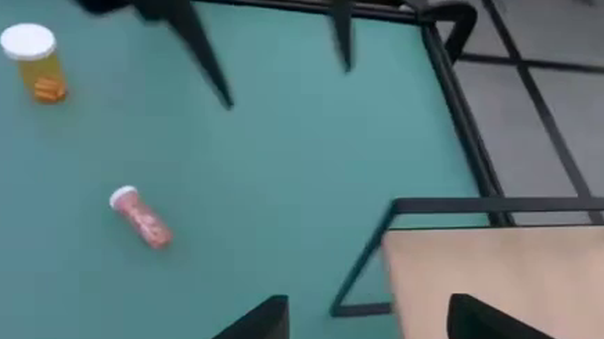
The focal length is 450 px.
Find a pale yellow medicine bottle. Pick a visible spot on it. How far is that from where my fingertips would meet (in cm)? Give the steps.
Where the fingertips would meet: pixel (368, 311), depth: about 10.9 cm
Pale yellow medicine bottle: pixel (25, 39), depth: about 43.0 cm
Ahead = object depth - fingertip depth = 43.0 - 10.9 = 32.1 cm
Right of the fingertips: about -30.0 cm
Down from the fingertips: about -20.8 cm
Distance = sqrt(ahead^2 + right^2 + down^2) = sqrt(32.1^2 + (-30.0)^2 + (-20.8)^2) = 48.6 cm
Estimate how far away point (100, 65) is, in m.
0.508
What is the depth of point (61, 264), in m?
0.388
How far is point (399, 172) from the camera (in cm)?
52.1
